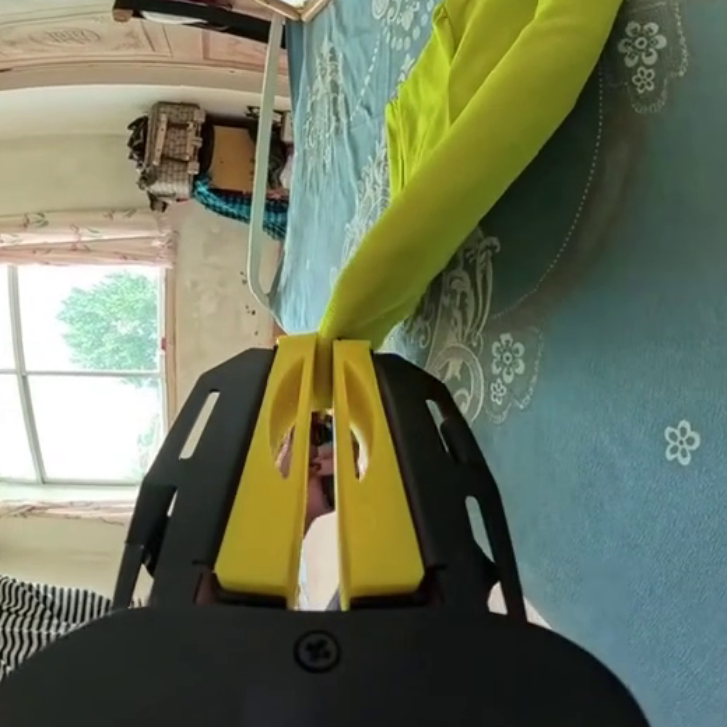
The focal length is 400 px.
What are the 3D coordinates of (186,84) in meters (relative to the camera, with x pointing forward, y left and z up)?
(2.235, 1.230, 2.012)

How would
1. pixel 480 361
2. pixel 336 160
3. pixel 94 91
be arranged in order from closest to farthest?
pixel 480 361 → pixel 336 160 → pixel 94 91

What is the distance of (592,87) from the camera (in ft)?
0.94

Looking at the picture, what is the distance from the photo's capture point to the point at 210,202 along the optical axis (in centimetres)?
335.4

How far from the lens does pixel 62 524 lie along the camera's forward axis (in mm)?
4376

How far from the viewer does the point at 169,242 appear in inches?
150.29

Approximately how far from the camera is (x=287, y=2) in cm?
104.8

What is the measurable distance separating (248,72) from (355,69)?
87.43 inches

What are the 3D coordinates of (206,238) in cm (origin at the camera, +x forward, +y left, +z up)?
(400.2, 171.9, 138.4)

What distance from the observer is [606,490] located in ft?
1.01

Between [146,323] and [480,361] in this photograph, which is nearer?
[480,361]

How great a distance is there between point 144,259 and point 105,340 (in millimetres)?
1230

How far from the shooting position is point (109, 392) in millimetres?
4411

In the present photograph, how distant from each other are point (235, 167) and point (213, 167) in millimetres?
197

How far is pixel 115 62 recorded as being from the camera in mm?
1917

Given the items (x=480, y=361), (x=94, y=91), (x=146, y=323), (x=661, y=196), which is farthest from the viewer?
(x=146, y=323)

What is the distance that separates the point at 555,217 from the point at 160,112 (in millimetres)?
3366

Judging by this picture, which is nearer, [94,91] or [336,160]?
[336,160]

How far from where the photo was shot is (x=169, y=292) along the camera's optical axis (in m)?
4.08

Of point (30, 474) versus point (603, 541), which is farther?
point (30, 474)

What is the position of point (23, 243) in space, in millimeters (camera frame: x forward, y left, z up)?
(3279, 3803, 1344)

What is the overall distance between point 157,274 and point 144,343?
89.3 centimetres

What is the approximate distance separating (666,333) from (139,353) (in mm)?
5079
